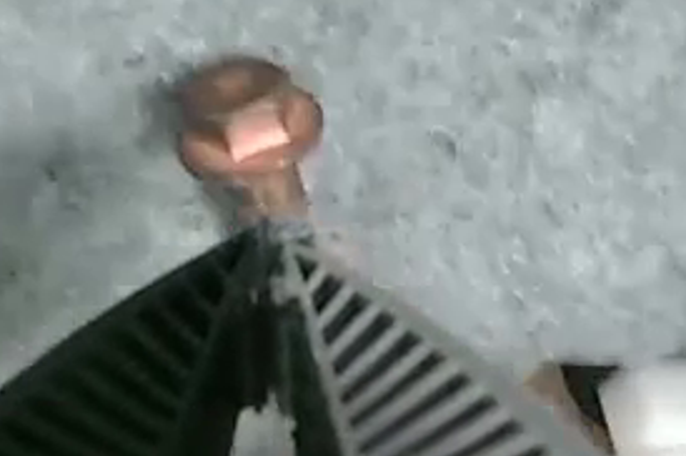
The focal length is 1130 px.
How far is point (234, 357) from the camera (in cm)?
11.9
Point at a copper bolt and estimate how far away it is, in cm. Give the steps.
Position in the image: (249, 124)
Endpoints: (181, 139), (319, 139)
Size in the image = 319 - 181 = 138 px
True size ≈ 1.9 cm
Distance = focal length × true size / size in the image = 1130 × 1.9 / 138 = 15.6 cm
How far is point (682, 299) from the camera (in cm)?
17.7
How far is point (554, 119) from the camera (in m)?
0.16
